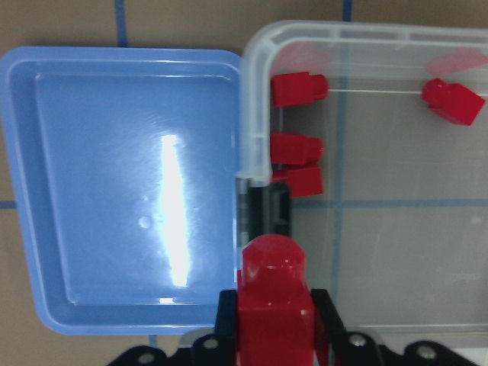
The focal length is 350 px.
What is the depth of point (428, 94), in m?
0.38
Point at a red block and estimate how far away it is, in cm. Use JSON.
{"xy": [275, 304], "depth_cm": 13.9}
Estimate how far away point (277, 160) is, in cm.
37.1
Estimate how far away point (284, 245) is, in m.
0.15
